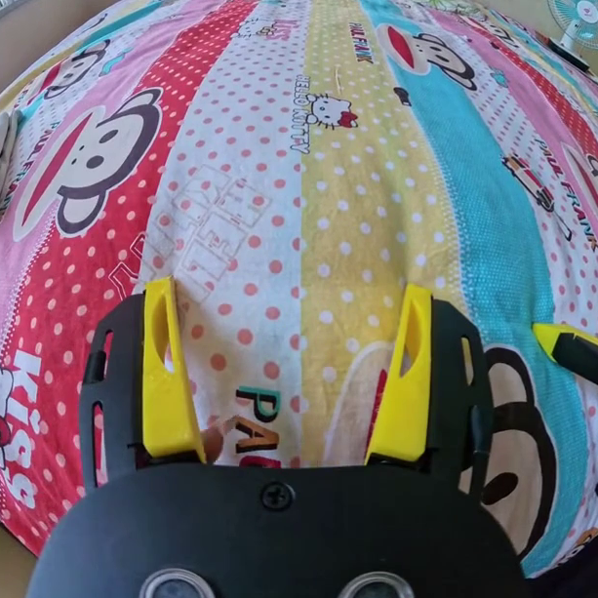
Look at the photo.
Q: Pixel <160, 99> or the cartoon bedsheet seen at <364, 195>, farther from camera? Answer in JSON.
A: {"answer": "pixel <160, 99>"}
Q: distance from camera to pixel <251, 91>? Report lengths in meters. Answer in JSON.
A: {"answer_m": 0.203}
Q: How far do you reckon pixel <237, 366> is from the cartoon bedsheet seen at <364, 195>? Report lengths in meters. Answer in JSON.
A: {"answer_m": 0.123}
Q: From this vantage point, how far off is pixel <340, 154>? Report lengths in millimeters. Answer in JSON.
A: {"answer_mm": 174}
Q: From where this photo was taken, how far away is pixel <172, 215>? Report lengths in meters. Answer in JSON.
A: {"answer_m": 0.154}
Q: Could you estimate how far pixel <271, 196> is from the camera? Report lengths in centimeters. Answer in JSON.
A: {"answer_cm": 15.9}
